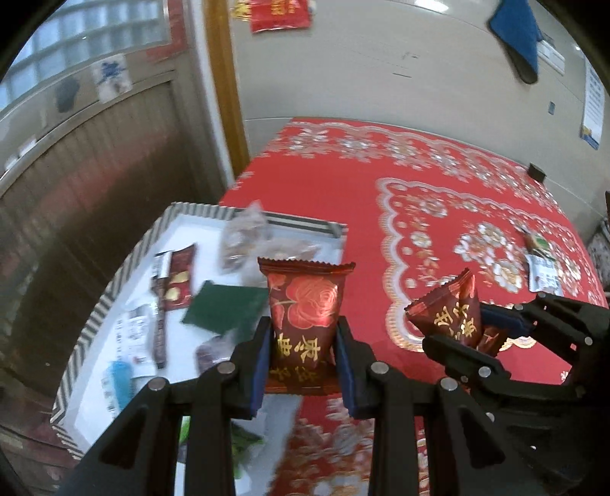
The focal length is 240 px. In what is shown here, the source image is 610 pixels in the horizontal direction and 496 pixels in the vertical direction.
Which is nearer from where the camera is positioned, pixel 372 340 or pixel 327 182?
pixel 372 340

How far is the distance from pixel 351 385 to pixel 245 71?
75.0 centimetres

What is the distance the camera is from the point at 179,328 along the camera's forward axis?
0.199 metres

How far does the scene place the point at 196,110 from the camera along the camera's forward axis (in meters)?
0.462

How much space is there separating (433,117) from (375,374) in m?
0.712

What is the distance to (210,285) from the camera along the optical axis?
217 millimetres

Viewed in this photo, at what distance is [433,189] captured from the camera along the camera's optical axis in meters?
0.333

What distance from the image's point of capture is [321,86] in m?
0.510

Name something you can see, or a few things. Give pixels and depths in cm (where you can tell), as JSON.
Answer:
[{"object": "clear bag", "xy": [244, 237]}, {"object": "striped box", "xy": [95, 316]}, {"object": "green packet", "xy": [225, 305], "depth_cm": 18.5}]

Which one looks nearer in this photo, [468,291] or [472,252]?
[468,291]

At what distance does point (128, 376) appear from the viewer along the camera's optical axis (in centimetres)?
14.7

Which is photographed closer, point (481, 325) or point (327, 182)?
point (481, 325)

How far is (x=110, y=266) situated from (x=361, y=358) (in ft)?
1.414

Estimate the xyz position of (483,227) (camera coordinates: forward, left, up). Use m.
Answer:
(0.277, -0.281, 0.054)

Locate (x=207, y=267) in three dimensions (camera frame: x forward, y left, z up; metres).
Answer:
(0.243, 0.103, -0.006)

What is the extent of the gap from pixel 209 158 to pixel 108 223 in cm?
37.2

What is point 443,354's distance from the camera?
0.364 feet

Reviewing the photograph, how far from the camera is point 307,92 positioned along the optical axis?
20.82 inches
